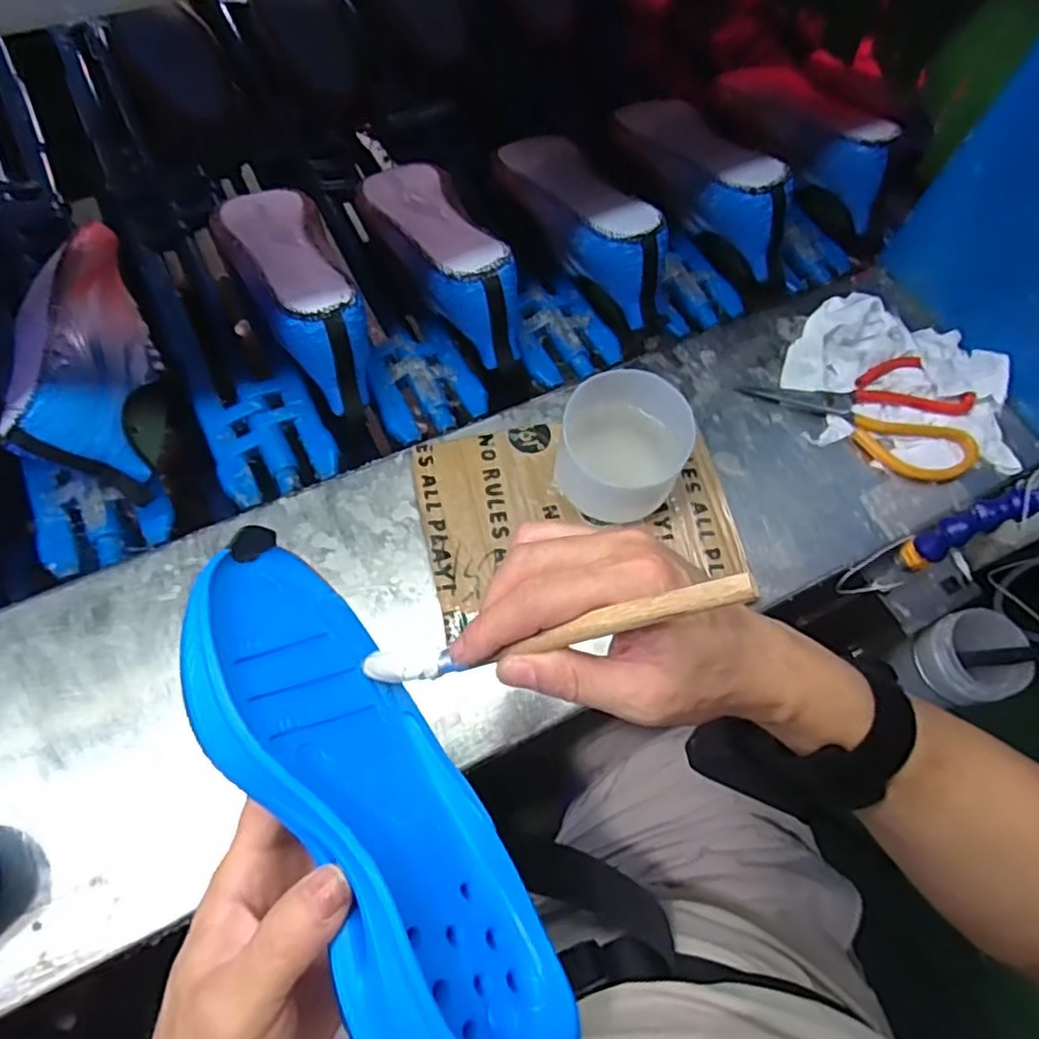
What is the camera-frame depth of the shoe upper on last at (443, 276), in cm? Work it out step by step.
Edge pixels: (363, 180), (520, 356)
True span across the line of sight ≈ 21.5 cm
Apparent span = √((520 - 363)² + (356 - 180)²) = 236 px
Focal length ≈ 670 px
Depth = focal length × true span / apparent span = 670 × 21.5 / 236 = 61.0 cm
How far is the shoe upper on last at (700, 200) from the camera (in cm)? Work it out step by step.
Edge pixels: (617, 111), (782, 291)
True span across the line of sight ≈ 25.0 cm
Apparent span = √((782 - 617)² + (291 - 111)²) = 244 px
Depth = focal length × true span / apparent span = 670 × 25.0 / 244 = 68.6 cm
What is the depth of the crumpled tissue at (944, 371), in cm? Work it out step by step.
Edge pixels: (785, 353), (1021, 466)
True span across the line of sight ≈ 22.5 cm
Apparent span = √((1021 - 785)² + (466 - 353)²) = 262 px
Depth = focal length × true span / apparent span = 670 × 22.5 / 262 = 57.5 cm
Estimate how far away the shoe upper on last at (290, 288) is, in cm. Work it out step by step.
Edge pixels: (245, 194), (361, 415)
True span across the line of sight ≈ 21.4 cm
Apparent span = √((361 - 245)² + (415 - 194)²) = 250 px
Depth = focal length × true span / apparent span = 670 × 21.4 / 250 = 57.4 cm
